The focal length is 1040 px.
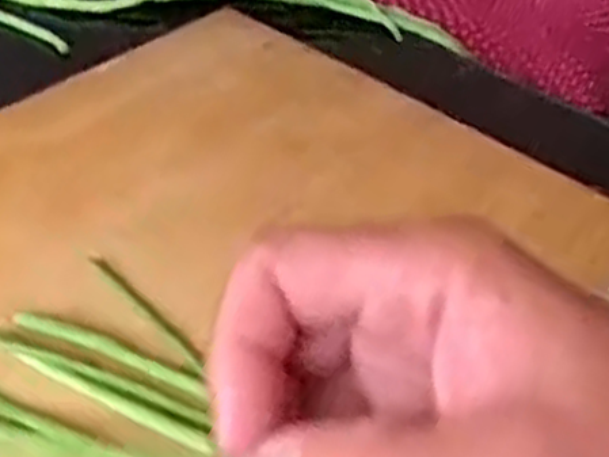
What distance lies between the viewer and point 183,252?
0.560 metres

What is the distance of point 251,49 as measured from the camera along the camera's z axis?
0.738 meters

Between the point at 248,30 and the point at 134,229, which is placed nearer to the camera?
the point at 134,229

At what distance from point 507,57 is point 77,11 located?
64.9 centimetres

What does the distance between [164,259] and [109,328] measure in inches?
2.05

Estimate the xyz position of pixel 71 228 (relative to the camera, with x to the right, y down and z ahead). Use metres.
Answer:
(-0.127, 0.000, 0.564)

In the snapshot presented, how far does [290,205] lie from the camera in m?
0.602

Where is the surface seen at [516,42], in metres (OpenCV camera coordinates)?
(0.259, -0.228, 1.284)

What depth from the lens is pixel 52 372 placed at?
1.617 feet

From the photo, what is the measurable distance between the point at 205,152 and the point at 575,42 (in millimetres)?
755

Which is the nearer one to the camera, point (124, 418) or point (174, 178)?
point (124, 418)

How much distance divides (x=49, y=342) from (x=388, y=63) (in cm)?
42.9

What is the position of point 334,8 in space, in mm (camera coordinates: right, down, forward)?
(23, -173, 825)

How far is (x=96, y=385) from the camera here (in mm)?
490

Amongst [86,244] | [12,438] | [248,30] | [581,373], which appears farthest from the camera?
[248,30]

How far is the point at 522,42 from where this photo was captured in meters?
1.278

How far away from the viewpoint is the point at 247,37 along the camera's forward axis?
2.457ft

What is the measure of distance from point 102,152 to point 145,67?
0.112 meters

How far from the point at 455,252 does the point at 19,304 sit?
1.143 ft

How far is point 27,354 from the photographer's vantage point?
498 mm

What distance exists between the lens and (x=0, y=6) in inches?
31.37

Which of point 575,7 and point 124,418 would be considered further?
point 575,7

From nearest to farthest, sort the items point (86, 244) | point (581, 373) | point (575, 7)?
point (581, 373) < point (86, 244) < point (575, 7)
